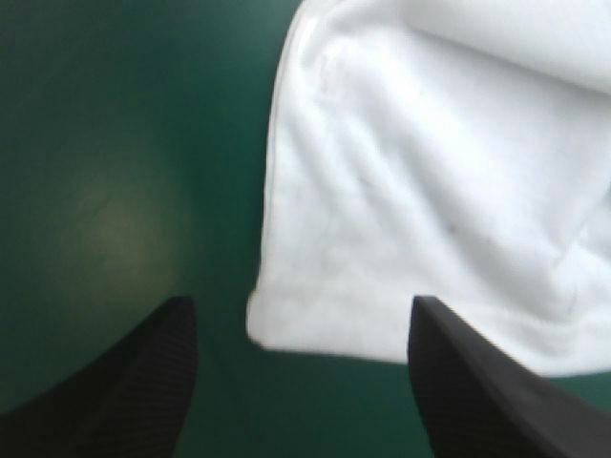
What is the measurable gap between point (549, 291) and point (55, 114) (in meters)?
0.175

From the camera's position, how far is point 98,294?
0.166m

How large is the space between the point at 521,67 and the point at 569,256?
0.066 m

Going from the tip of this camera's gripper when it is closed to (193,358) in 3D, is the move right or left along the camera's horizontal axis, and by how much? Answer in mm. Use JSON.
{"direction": "left", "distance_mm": 28}

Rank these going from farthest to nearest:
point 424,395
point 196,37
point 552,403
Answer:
point 196,37, point 424,395, point 552,403

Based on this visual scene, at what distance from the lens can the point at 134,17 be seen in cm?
14.6

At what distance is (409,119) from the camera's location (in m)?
0.152

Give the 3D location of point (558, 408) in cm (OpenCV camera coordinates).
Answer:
(3.8, 3.0, 7.1)

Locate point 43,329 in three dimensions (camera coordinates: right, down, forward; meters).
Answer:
(-0.092, 0.044, 0.169)

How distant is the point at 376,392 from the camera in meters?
0.179

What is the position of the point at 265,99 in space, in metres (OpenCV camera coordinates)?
(-0.012, -0.034, 0.152)

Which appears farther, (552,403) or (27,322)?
(27,322)

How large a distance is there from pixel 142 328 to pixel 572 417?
77 mm

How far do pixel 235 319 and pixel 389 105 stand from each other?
3.62 inches

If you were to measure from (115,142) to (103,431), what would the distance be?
0.107 meters

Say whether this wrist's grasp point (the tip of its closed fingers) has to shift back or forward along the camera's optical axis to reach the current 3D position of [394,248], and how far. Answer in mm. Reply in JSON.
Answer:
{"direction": "forward", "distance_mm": 43}

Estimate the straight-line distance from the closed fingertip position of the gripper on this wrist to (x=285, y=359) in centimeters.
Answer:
6.1

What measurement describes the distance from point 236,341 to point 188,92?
90 mm

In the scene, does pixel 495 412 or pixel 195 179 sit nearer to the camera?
pixel 495 412

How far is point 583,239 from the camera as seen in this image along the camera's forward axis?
16.4cm

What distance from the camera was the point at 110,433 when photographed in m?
0.070

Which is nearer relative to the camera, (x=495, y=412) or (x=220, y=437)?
(x=495, y=412)

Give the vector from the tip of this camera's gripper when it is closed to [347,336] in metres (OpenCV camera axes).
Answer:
(0.015, 0.016, 0.051)

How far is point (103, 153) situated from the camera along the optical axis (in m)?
0.155

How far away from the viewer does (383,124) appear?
0.152 m

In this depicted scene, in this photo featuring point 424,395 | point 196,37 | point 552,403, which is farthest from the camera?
point 196,37

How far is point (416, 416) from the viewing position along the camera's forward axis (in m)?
0.183
